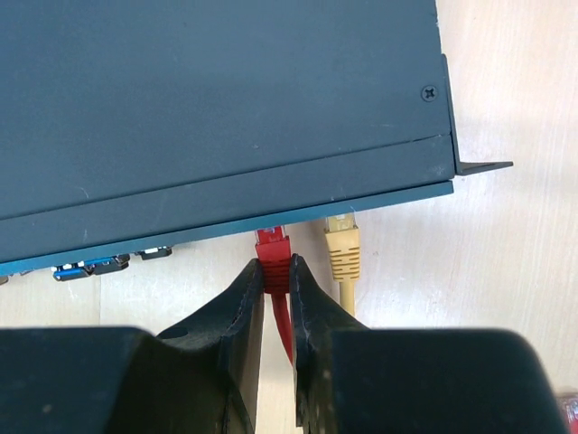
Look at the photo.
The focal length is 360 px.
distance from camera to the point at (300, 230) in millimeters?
169mm
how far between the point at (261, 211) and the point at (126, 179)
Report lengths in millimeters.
48mm
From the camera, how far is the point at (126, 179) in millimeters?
125mm
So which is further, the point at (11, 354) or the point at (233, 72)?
The point at (233, 72)
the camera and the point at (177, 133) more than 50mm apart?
Yes
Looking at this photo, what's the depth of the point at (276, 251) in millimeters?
138mm
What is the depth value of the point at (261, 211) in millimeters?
127mm
